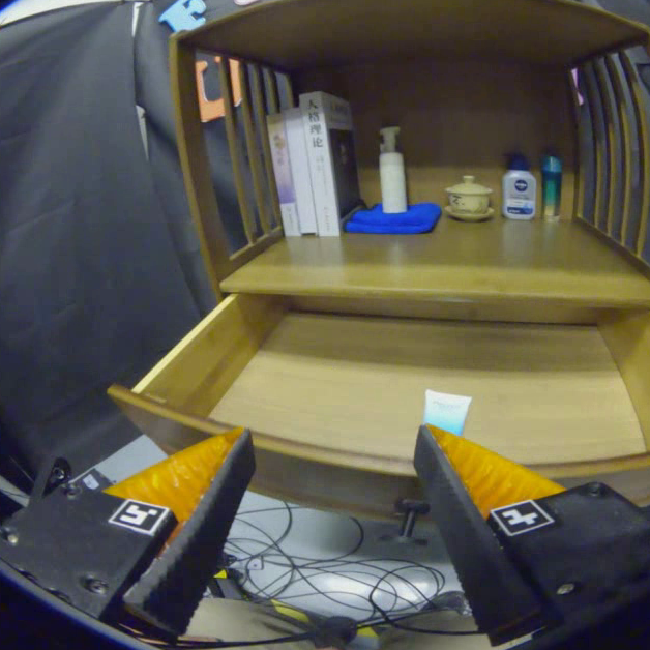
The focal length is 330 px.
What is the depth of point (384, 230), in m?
0.513
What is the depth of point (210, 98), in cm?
81.9
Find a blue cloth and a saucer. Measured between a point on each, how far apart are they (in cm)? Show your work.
Blue cloth: pixel (417, 220), depth ≈ 50.8 cm
Saucer: pixel (459, 215), depth ≈ 54.2 cm
Offset in the image plane ≈ 8.9 cm
Depth offset = 54.2 - 50.8 = 3.4 cm
Distance = √(offset in the image plane² + depth offset²) = √(8.9² + 3.4²) = 9.5 cm
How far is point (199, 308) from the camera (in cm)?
124.2
